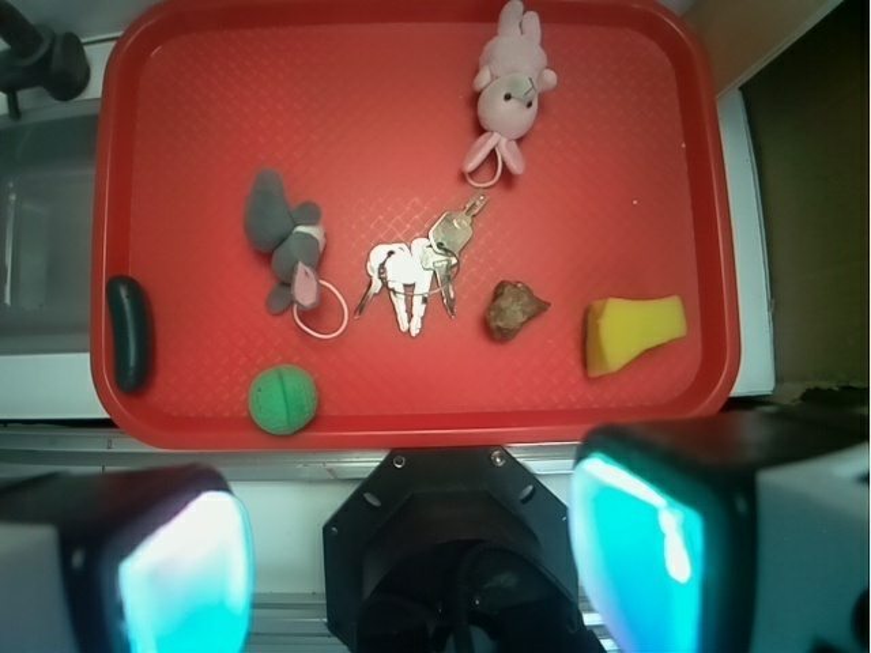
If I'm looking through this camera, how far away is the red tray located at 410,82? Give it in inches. Looks like 11.7 in.
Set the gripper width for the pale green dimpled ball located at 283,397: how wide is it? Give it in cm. 3.9 cm wide.
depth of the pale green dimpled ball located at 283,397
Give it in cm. I'd say 25.7 cm.
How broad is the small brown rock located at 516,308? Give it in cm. Maybe 3.2 cm.
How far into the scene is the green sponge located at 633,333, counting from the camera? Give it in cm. 25.8 cm from the camera.
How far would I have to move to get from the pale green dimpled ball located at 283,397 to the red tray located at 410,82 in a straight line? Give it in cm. Around 22.3 cm, point to point.
